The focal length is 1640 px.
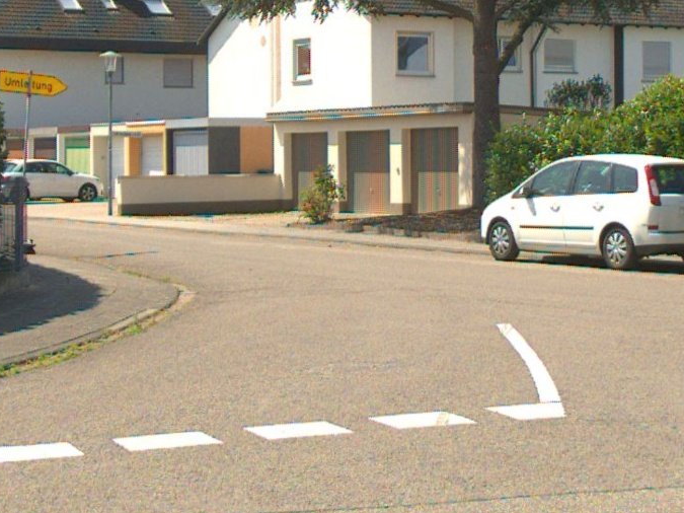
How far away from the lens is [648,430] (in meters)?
9.00

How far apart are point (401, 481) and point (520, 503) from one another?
0.66 meters

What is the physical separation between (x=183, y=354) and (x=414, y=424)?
4.66m

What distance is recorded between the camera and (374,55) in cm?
5341

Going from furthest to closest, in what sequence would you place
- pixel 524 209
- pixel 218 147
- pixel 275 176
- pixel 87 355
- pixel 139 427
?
pixel 218 147 → pixel 275 176 → pixel 524 209 → pixel 87 355 → pixel 139 427

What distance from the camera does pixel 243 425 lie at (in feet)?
30.9

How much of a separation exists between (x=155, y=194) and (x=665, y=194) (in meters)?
24.1

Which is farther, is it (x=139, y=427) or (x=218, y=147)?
(x=218, y=147)

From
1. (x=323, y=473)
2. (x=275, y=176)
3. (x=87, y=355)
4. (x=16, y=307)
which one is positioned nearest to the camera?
(x=323, y=473)

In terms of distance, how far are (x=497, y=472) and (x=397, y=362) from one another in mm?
4681

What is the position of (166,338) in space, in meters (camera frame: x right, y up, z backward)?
(-1.59, -0.70, -14.91)

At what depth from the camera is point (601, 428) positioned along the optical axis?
29.4 feet

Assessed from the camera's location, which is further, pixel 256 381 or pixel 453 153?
pixel 453 153

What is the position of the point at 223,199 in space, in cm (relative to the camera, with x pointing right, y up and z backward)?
(-335, 155, -4632)

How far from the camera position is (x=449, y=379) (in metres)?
11.2

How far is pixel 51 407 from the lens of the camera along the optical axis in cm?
1052

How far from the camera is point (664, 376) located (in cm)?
1103

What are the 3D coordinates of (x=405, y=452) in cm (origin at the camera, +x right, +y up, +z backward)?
(31, -93, -824)

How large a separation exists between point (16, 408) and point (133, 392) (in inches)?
39.3

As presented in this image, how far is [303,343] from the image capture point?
13961 mm

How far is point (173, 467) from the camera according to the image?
7949mm

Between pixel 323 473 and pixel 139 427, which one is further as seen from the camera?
pixel 139 427

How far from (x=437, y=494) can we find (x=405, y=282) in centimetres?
1295
